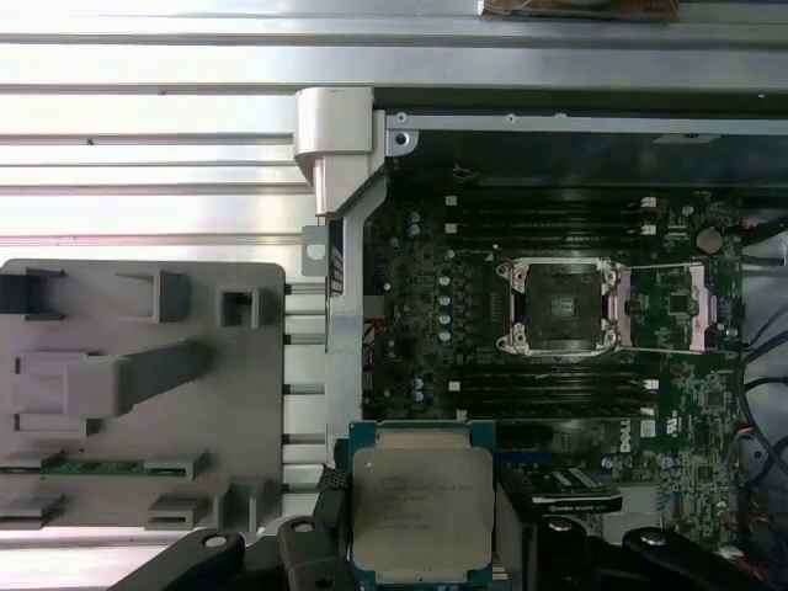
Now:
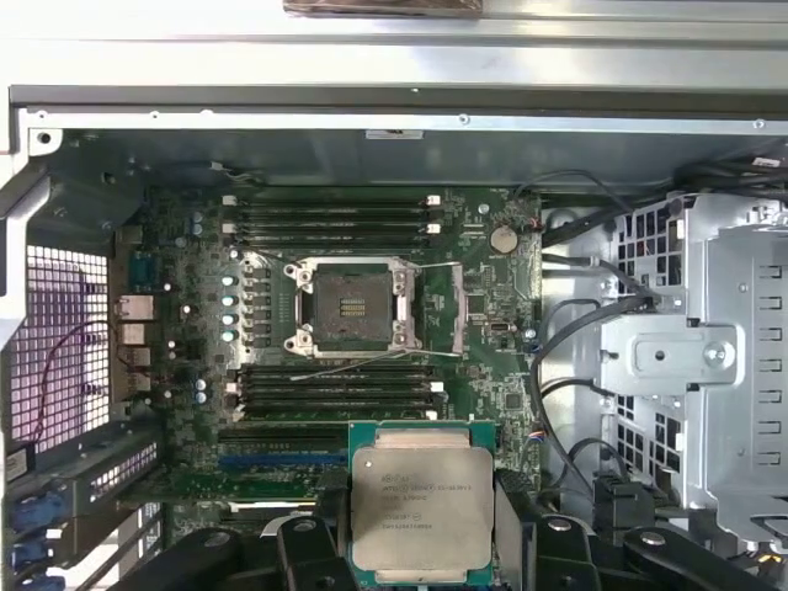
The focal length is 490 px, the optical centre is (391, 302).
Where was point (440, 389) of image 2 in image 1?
[654, 387]
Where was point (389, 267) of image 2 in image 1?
[598, 268]
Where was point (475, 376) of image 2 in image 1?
[679, 373]
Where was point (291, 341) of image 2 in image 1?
[503, 340]
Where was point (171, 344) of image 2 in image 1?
[391, 343]
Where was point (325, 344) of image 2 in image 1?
[536, 342]
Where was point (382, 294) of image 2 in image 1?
[590, 294]
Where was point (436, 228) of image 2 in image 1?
[652, 229]
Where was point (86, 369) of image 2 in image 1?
hidden
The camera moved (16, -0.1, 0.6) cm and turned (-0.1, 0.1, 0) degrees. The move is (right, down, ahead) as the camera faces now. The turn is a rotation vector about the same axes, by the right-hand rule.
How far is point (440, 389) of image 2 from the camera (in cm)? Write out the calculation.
In image 1: (654, 387)
Lens distortion: small
Corrected for the turn = (654, 387) rotated by (0.1, -0.1, 0) degrees = (653, 386)
Disparity in x = 653 - 440 = 213 px
Pixels from centre = 653 - 391 = 262 px
Depth = (focal length × move right - pixels from centre × move ahead) / disparity = (490 × 16 - 262 × 0.6) / 213 = (7840 - 157.2) / 213 = 7682.8 / 213 = 36.1 cm
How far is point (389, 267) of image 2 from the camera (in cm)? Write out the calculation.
In image 1: (598, 268)
Lens distortion: small
Corrected for the turn = (598, 268) rotated by (0.1, -0.1, 0) degrees = (597, 267)
Disparity in x = 597 - 389 = 208 px
Pixels from centre = 597 - 391 = 206 px
Depth = (focal length × move right - pixels from centre × move ahead) / disparity = (490 × 16 - 206 × 0.6) / 208 = (7840 - 123.6) / 208 = 7716.4 / 208 = 37.1 cm
